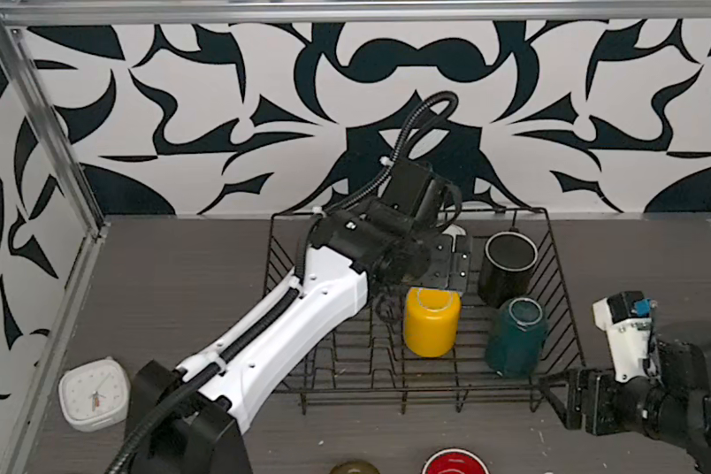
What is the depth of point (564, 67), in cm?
105.4
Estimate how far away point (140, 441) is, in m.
0.443
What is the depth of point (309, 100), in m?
1.094
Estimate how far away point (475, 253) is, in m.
1.041
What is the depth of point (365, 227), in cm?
64.3
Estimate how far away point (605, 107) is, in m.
1.108
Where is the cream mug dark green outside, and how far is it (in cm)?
(520, 323), 92.1 cm
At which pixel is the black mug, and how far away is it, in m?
(510, 258), 1.018 m
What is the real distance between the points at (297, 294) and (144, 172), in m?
0.755
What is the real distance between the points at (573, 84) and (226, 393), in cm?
81.7
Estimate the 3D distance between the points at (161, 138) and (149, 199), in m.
0.138
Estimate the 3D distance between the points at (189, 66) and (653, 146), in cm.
78.7
